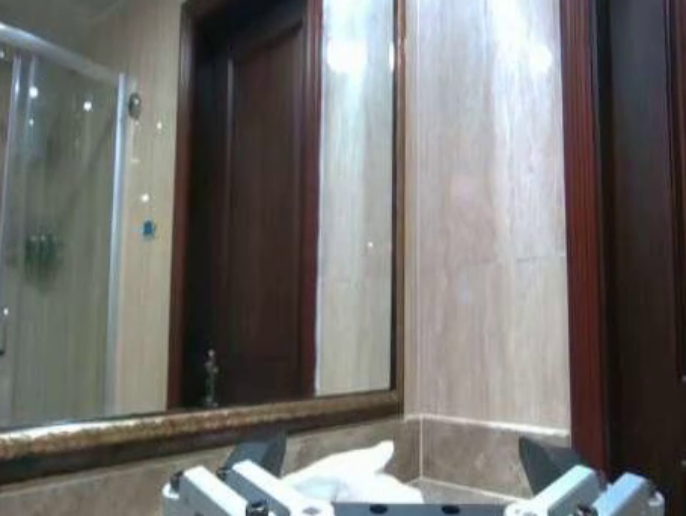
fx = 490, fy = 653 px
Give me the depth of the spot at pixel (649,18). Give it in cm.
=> 103.1 centimeters
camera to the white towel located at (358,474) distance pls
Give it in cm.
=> 75.9 centimeters
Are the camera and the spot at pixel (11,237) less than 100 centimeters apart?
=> no
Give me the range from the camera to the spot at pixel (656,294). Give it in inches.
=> 38.2 inches
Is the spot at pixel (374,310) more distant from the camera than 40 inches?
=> yes
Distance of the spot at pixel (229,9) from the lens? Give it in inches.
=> 73.2 inches
